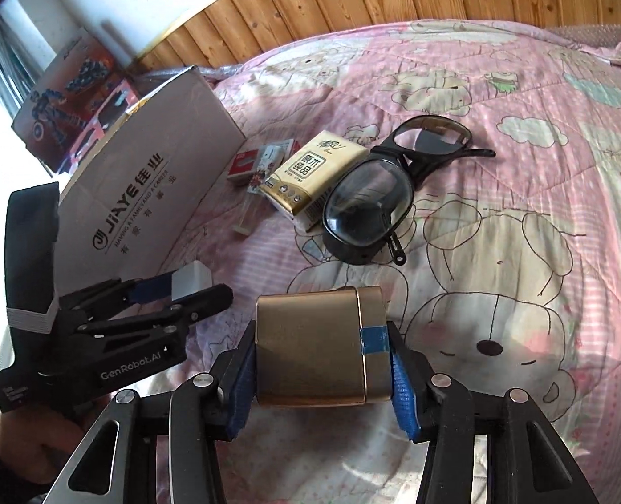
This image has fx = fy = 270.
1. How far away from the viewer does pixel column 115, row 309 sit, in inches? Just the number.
6.6
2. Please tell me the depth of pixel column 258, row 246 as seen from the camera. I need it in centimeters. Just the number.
20.5
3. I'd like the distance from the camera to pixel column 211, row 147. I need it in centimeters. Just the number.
27.7
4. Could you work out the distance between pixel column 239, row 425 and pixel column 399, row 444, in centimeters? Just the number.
8.2
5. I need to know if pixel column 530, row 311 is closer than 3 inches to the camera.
no
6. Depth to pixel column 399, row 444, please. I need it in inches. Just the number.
4.0
